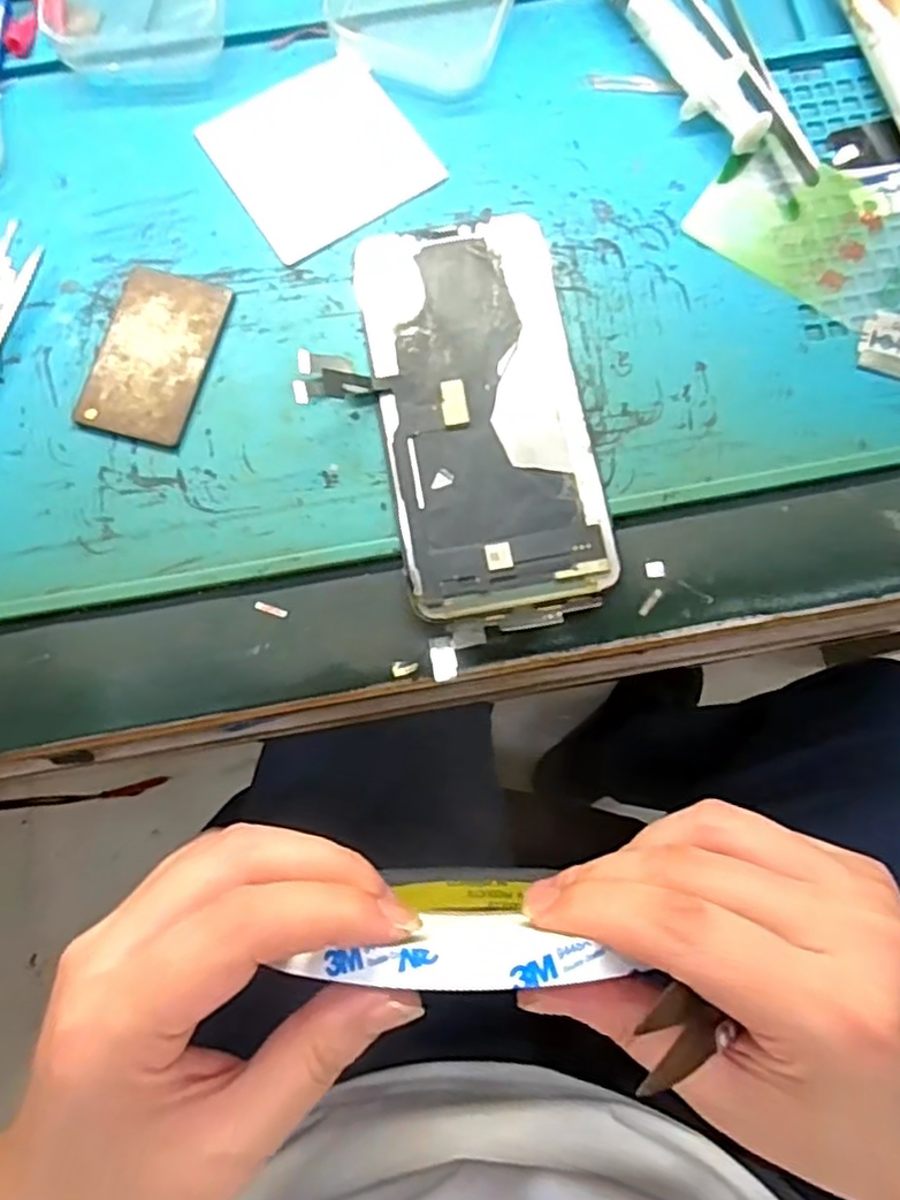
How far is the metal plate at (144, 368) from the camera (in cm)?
24.3
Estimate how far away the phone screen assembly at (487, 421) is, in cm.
23.6
